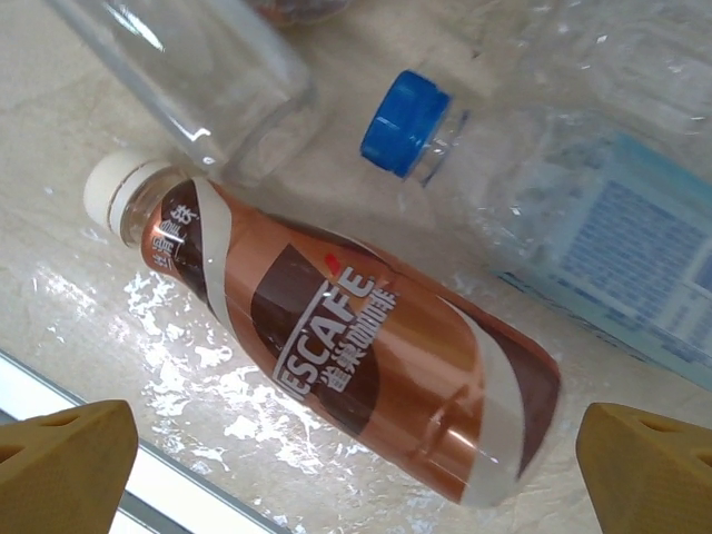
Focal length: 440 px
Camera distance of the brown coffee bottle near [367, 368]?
121 mm

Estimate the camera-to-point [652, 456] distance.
72 mm

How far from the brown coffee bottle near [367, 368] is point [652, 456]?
67 mm

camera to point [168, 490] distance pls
181 mm

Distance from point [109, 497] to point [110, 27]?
121 mm

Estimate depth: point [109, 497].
86 mm

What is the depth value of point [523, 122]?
130 mm

